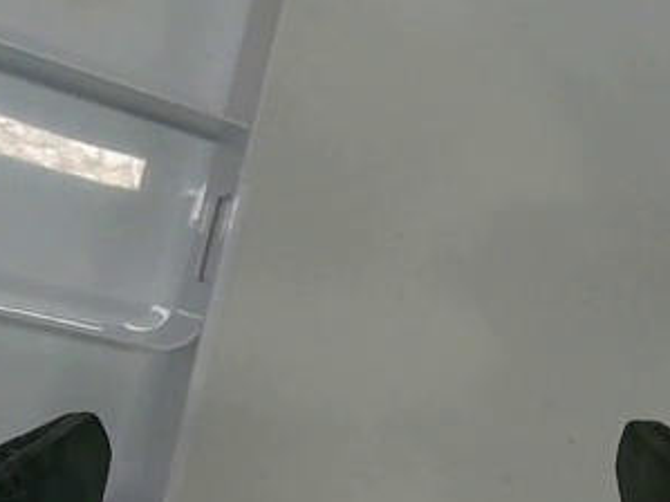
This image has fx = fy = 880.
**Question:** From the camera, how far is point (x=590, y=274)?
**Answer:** Around 16.1 inches

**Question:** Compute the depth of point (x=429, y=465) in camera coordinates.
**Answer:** Around 14.8 inches

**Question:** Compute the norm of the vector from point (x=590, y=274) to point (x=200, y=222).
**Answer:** Around 7.5 inches

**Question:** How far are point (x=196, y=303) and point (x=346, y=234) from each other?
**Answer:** Around 2.7 inches

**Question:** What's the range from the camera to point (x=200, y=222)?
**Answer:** Around 13.0 inches

